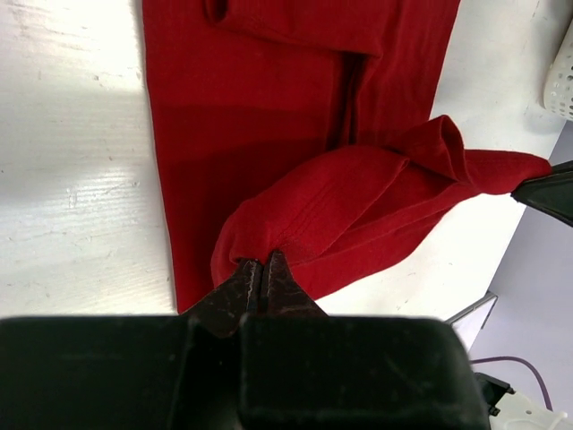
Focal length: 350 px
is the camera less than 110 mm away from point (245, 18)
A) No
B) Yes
A)
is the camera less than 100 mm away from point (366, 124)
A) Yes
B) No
B)
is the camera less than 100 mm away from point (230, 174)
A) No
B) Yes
A)
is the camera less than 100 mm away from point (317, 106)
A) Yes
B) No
B)
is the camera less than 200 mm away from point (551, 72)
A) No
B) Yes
A)
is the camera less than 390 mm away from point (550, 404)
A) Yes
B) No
B)
